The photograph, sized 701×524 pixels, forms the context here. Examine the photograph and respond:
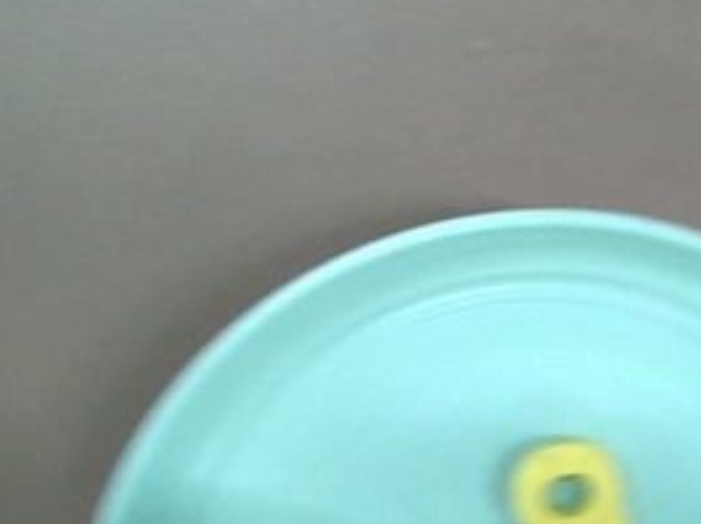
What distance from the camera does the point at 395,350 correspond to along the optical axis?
0.229 metres

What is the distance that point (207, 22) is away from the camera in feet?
0.787

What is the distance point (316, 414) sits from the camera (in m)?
0.232

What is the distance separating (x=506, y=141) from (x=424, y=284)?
0.040 metres

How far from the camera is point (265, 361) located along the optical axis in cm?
22.1

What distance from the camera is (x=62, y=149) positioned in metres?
0.245

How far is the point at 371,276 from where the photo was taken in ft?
0.701

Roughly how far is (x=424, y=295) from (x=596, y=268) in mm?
38

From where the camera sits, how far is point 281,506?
23.6 cm

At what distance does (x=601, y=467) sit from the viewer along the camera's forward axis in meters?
0.224

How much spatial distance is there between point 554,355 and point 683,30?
0.260ft

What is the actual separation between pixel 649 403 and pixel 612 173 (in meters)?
0.054

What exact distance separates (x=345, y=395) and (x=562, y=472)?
52mm

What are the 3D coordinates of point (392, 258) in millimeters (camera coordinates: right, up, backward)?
(9, 1, -210)

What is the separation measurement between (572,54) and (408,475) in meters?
0.102

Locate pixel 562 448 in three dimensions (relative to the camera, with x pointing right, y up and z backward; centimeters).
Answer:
(4.8, -4.2, -22.5)

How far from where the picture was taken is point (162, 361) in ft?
0.805

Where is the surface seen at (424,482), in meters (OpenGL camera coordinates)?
(0.017, -0.051, -0.234)
